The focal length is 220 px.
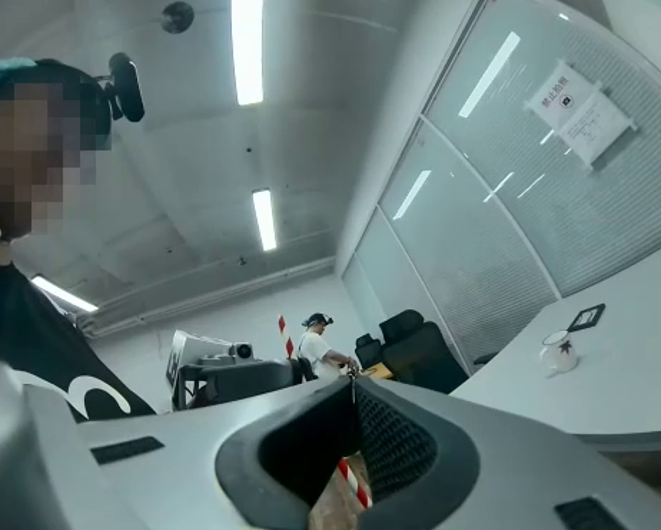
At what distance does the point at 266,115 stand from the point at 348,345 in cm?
361.9

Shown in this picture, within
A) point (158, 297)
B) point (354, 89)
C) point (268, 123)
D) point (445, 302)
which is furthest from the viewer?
point (158, 297)

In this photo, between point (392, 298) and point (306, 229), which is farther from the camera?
point (306, 229)

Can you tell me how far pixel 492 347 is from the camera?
1377mm

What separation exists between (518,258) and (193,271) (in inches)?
179.30

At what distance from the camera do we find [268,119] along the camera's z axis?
2.360m

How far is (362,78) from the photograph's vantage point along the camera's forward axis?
6.277 ft

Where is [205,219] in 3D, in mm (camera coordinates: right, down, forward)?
(-2045, -732, 3288)

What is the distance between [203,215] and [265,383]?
3.760 metres

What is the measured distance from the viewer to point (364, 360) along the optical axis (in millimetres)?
3113

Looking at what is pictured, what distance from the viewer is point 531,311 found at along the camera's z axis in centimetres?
103.7

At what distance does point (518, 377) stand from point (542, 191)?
1.014 m

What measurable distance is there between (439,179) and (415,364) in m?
1.388

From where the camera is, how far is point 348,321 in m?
3.814

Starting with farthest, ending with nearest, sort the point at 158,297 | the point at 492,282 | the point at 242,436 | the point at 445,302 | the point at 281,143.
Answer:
the point at 158,297 > the point at 281,143 > the point at 445,302 > the point at 492,282 > the point at 242,436

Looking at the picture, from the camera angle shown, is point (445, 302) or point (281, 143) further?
point (281, 143)

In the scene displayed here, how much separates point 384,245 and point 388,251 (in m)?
0.097

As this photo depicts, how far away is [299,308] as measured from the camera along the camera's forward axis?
12.846ft

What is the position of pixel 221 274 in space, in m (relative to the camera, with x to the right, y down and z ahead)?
(-2.138, 0.175, 4.041)

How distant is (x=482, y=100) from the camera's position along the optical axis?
0.964m

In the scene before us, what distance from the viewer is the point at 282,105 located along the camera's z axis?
7.407 feet

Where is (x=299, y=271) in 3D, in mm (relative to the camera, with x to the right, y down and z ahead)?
(-571, 119, 4006)
